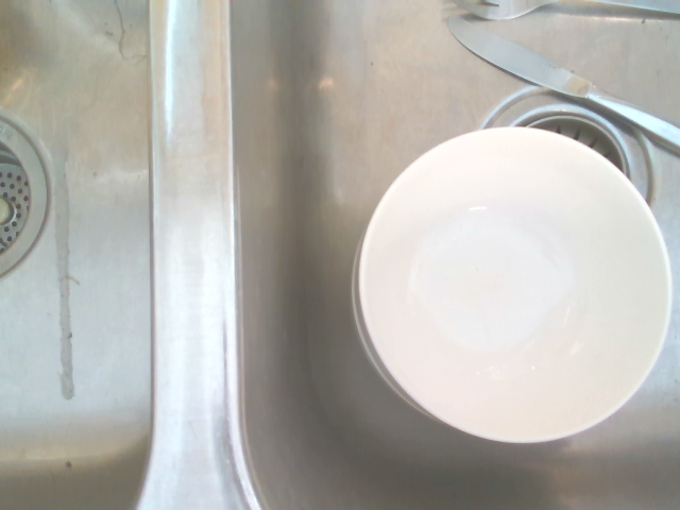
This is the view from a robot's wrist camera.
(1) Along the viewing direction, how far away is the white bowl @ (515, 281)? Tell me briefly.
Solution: Roughly 13.5 in.
